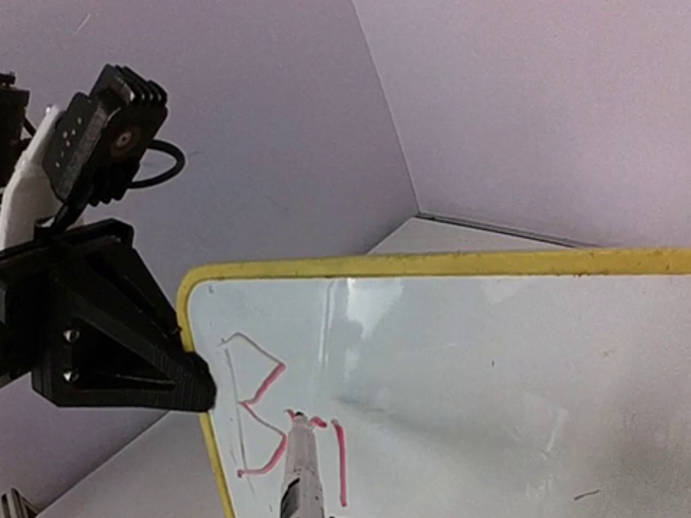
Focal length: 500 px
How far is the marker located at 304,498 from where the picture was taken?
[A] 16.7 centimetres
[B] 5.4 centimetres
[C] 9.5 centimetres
C
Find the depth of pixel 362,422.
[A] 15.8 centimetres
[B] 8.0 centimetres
A
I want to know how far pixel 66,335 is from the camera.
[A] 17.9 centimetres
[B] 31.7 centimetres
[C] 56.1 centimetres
A
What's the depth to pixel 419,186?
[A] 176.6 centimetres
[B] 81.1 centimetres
B
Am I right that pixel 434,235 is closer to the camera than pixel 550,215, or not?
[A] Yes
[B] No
B
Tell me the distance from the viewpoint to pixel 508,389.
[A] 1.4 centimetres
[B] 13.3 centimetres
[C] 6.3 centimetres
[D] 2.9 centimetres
B
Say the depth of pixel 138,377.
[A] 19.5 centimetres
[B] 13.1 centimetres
A
